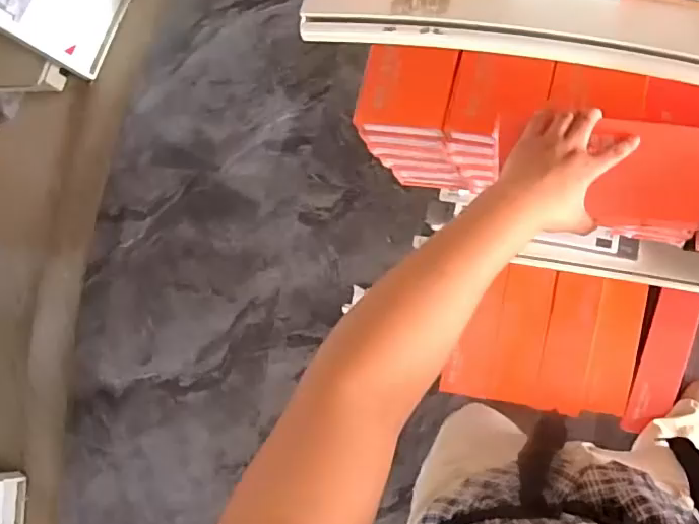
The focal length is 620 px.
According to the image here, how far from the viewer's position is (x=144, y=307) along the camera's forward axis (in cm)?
169.7

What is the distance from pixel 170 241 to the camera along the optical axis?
163.5cm

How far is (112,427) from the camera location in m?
1.65

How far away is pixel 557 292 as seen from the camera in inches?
50.74

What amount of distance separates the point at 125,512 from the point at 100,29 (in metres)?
1.51

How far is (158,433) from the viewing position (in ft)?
5.18

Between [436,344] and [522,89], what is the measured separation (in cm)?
32.5

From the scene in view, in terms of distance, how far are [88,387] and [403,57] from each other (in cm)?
145.6

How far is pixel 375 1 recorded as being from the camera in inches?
20.54

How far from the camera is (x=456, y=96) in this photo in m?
0.64

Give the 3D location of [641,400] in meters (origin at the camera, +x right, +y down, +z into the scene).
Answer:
(0.636, 0.305, 1.235)

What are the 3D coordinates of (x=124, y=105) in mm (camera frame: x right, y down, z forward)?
(-748, -502, 1884)

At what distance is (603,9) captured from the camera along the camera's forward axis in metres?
0.46

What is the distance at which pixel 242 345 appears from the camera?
1559 mm

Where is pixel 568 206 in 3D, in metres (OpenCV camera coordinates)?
(0.186, -0.050, 0.512)

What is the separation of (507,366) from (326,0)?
971 millimetres
